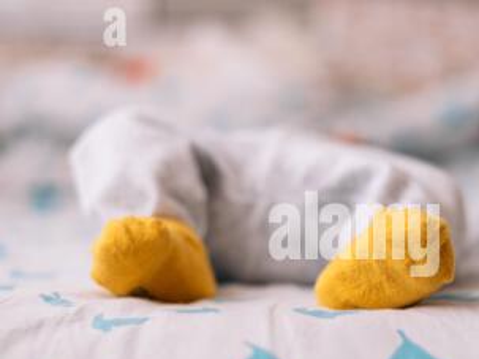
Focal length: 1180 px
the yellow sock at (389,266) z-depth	72.0 centimeters
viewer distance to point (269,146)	90.7 centimeters
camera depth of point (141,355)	65.0 centimeters
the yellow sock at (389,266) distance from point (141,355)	16.2 centimeters
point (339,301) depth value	73.8 centimeters
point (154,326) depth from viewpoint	67.5 centimeters
